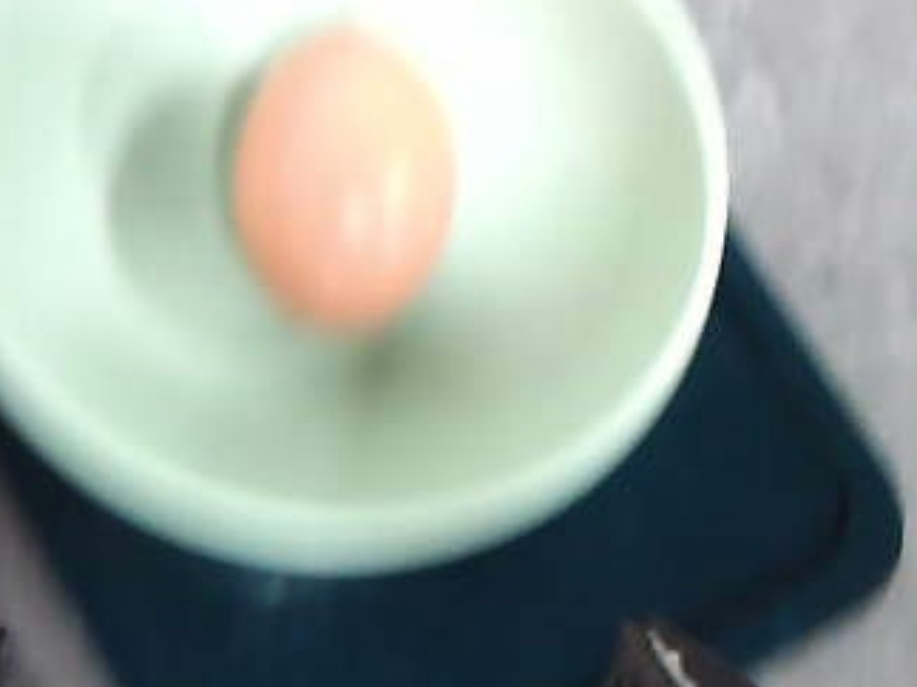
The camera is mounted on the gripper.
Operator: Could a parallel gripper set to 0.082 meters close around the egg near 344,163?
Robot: yes
